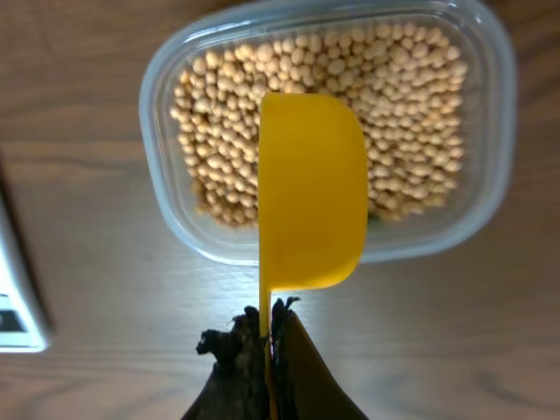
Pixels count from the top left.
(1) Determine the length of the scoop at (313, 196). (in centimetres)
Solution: Approx. 5.6cm
